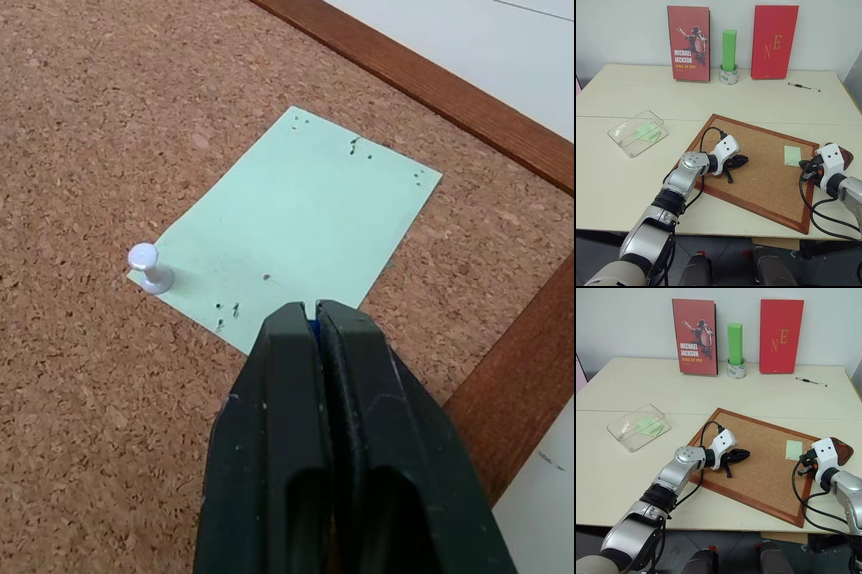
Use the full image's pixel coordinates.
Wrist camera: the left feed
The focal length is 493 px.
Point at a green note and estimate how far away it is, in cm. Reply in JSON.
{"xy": [299, 232], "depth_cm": 12.4}
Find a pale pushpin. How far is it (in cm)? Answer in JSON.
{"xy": [149, 269], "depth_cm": 10.5}
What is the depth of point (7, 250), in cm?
11.9
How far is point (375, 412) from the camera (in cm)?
6.5
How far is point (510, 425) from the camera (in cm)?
9.8
